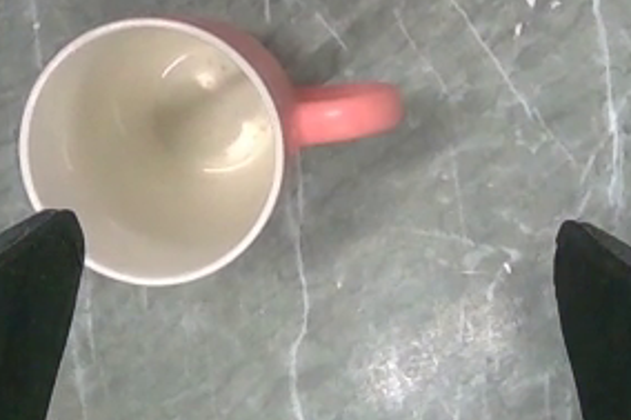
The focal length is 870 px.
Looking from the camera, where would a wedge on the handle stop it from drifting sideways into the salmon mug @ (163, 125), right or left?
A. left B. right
A. left

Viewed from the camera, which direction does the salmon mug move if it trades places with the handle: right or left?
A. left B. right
B. right

